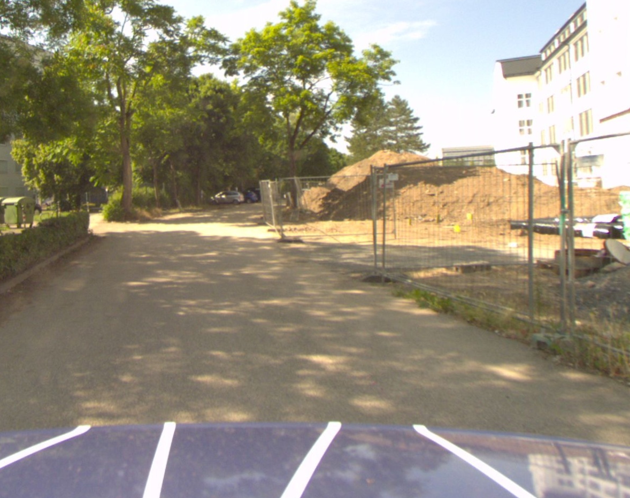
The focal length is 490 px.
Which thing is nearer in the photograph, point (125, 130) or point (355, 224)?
point (355, 224)

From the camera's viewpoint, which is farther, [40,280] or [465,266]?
[465,266]

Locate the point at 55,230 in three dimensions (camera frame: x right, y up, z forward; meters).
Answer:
(-6.46, 0.35, 11.11)

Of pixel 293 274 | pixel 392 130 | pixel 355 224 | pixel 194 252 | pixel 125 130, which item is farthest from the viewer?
pixel 392 130

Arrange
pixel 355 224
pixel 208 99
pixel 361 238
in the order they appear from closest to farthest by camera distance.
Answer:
1. pixel 361 238
2. pixel 355 224
3. pixel 208 99

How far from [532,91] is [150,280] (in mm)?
81650

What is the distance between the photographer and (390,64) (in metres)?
25.0

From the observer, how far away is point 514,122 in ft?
265

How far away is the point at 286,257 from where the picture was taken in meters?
13.3

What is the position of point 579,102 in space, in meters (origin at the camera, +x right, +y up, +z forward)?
(27.31, 16.38, 61.85)

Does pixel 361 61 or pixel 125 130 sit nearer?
pixel 125 130

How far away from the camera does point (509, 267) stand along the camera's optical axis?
39.7ft

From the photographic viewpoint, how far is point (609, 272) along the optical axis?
920 cm

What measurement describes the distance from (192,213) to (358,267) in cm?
2235

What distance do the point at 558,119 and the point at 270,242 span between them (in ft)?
211

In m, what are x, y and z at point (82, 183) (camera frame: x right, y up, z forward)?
(-19.10, 5.13, 36.85)

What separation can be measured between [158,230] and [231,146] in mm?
19234

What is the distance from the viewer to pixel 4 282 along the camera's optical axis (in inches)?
283

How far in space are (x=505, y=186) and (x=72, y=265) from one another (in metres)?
18.1

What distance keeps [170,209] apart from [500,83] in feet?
221

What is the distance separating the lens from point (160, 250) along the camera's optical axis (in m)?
14.0

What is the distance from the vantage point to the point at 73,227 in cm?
1272

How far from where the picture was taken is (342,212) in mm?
25669
